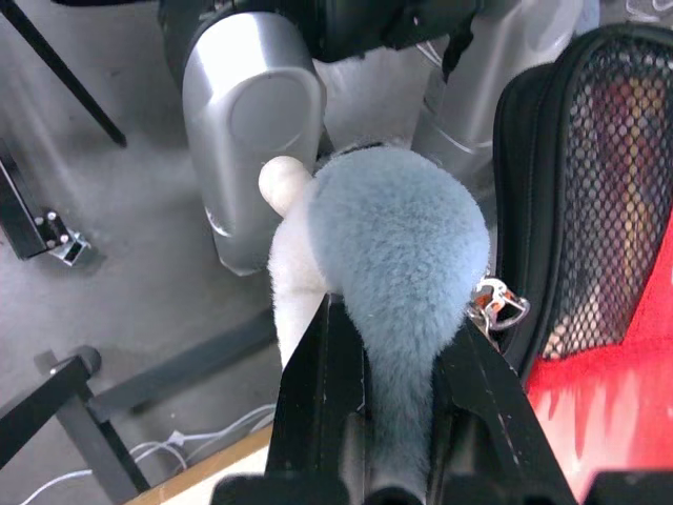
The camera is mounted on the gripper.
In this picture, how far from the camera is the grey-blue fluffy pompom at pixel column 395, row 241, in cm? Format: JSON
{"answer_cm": 7.1}

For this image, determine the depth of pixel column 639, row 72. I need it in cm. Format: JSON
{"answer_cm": 17.2}

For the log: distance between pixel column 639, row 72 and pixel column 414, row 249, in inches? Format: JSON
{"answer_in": 6.7}

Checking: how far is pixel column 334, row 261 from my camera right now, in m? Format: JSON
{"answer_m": 0.076}

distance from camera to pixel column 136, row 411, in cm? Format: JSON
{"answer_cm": 84.9}

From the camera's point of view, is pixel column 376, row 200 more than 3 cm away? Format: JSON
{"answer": true}

